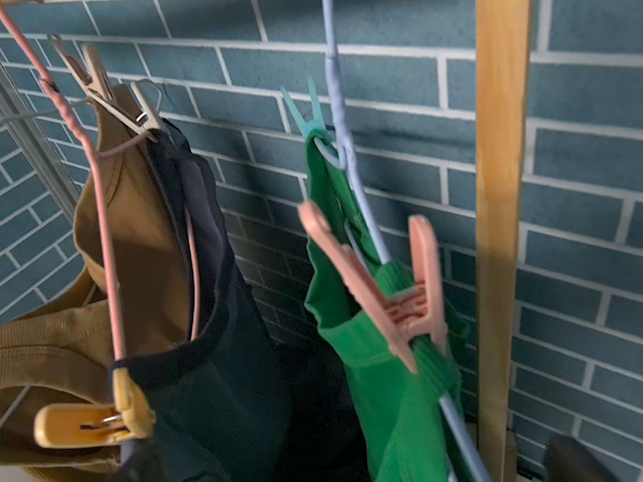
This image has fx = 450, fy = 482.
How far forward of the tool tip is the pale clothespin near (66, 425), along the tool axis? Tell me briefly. Estimated 5.3 cm.
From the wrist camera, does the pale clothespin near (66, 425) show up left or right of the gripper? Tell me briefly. That's left.
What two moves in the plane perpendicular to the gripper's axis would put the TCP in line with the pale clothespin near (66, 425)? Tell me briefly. You'd move 10.6 cm to the left and 5.8 cm down.
